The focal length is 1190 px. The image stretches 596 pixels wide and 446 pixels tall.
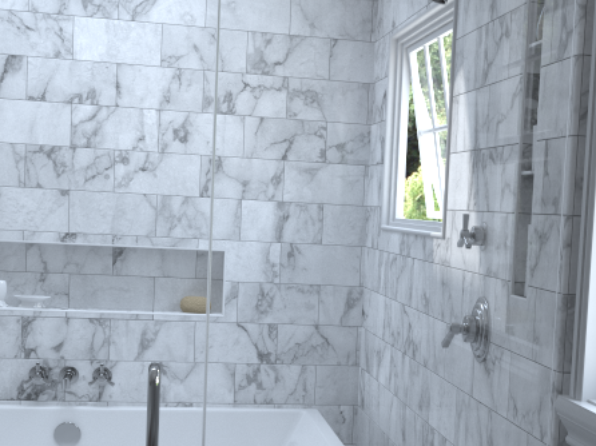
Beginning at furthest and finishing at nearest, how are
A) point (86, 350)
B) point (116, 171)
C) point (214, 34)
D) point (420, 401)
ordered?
point (214, 34) > point (116, 171) > point (86, 350) > point (420, 401)

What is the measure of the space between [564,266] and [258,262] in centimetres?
433

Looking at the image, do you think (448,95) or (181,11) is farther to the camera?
(181,11)

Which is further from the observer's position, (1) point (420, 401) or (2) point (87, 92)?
(2) point (87, 92)

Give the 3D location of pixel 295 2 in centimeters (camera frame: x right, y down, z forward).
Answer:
(0, -134, 740)

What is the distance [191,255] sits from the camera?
6660 millimetres

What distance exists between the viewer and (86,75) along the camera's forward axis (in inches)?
271

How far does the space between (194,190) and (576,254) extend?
4.50m

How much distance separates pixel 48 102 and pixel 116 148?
445 mm

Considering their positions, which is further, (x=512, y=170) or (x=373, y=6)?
(x=373, y=6)

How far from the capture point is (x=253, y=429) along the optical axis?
20.5ft

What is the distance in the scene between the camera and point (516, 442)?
4.96 meters

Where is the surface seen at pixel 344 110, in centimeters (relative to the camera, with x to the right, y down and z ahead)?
(28, -67, 721)

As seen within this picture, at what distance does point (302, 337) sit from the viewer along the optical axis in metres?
6.57

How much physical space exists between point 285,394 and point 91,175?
5.18 ft

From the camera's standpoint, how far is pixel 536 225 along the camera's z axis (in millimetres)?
5448

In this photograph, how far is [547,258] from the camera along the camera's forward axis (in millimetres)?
5320

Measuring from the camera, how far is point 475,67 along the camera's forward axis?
6219mm

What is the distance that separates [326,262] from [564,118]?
1752mm

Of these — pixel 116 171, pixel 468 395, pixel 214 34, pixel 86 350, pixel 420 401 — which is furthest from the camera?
pixel 214 34

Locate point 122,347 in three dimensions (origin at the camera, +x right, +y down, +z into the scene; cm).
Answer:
(-90, 65, 626)

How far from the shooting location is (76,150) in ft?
21.9

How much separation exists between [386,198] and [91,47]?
1.86 meters
